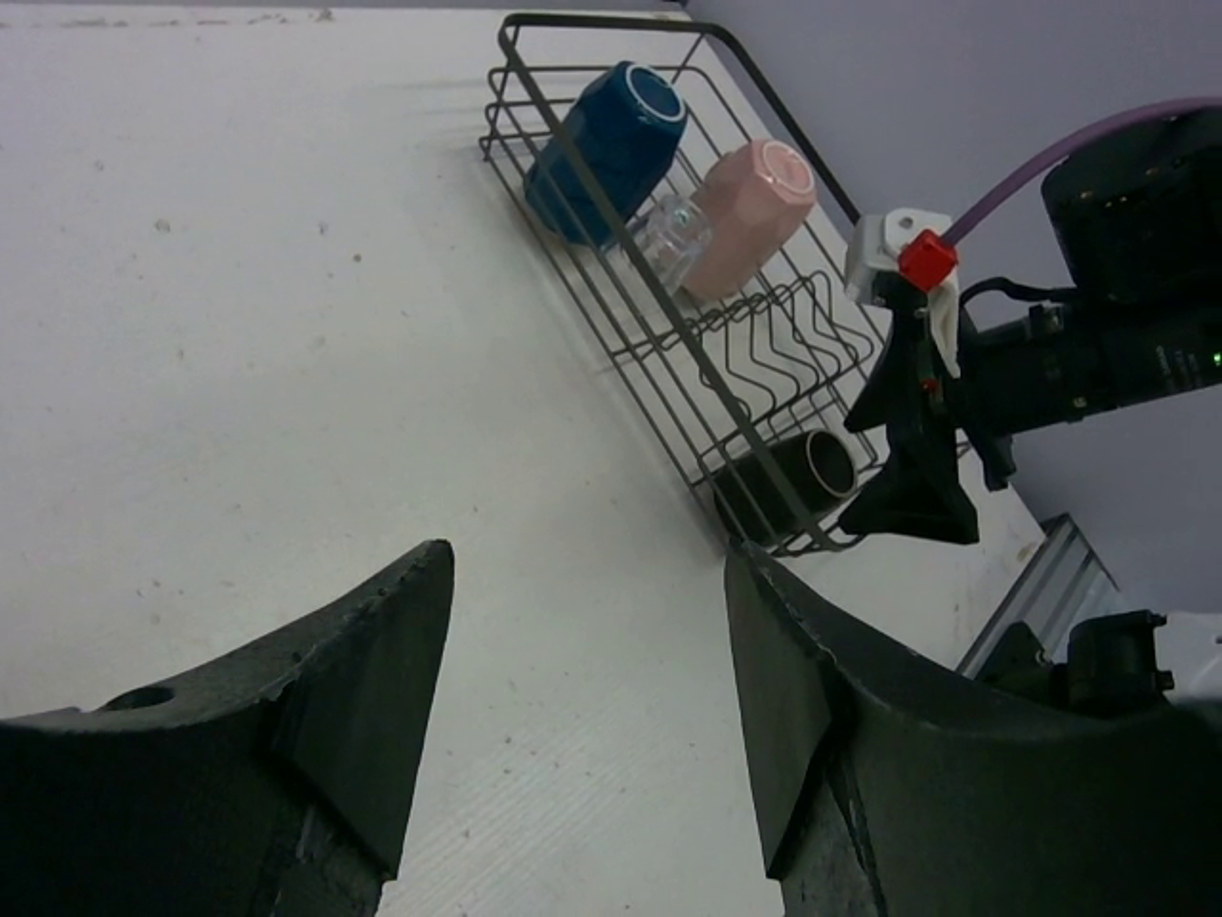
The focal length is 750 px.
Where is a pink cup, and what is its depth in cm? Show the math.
Position in the image: (757, 195)
Endpoints: (703, 182), (774, 253)
Size in pixels = sqrt((774 - 703)^2 + (253 - 182)^2) = 100 px
Physical size ≈ 7.6 cm
Distance from the camera = focal length * physical size / size in pixels = 750 * 7.6 / 100 = 57.0 cm
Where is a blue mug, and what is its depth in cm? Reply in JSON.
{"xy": [625, 123], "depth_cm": 47.4}
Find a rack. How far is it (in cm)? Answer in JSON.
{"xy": [766, 363], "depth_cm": 64.9}
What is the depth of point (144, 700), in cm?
7.5
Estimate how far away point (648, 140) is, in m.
0.482
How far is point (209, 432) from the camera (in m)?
0.388
